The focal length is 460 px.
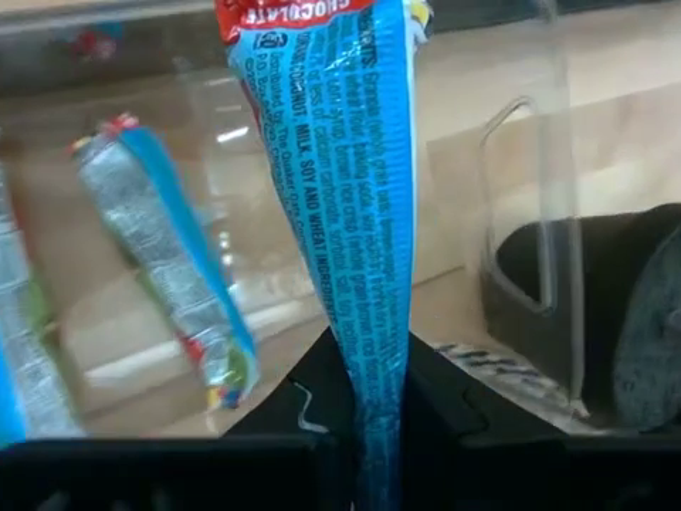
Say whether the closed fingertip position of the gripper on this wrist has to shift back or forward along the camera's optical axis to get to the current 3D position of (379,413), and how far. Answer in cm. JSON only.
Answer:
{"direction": "back", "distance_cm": 3.6}

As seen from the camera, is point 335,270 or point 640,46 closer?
point 335,270

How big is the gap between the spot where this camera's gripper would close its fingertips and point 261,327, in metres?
0.13

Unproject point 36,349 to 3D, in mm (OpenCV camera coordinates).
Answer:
(-114, 35, 166)

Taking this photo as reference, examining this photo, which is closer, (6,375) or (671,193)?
(6,375)

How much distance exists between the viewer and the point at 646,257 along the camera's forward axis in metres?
0.20

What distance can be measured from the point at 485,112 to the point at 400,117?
0.698 ft

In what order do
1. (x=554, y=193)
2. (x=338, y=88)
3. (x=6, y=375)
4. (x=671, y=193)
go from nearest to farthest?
(x=338, y=88) < (x=6, y=375) < (x=554, y=193) < (x=671, y=193)

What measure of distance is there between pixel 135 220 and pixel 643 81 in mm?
325

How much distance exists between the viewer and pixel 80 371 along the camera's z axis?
196mm

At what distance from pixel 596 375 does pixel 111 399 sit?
0.22 m

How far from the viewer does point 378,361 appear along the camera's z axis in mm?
73

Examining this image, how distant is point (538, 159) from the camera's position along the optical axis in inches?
11.10

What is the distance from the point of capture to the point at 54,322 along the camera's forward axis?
0.610 ft

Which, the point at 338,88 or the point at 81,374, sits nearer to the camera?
the point at 338,88

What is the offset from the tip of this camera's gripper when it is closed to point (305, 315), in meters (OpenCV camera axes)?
(-0.024, 0.011, 0.126)

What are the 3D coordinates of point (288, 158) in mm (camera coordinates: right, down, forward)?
(-8, -15, 73)

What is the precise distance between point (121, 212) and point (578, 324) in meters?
0.21

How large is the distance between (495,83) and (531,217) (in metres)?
0.08

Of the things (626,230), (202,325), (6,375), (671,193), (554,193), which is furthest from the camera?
(671,193)

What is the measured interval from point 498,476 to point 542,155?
27.5cm

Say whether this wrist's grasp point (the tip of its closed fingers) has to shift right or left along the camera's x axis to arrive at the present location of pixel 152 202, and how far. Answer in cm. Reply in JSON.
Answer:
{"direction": "left", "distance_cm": 7.8}

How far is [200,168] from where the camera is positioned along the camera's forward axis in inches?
8.01

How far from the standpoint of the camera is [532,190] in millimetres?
284

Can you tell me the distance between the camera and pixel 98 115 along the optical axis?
18.4 cm

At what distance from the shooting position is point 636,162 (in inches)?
12.51

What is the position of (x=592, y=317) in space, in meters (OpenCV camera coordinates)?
(0.116, 0.028, 0.214)
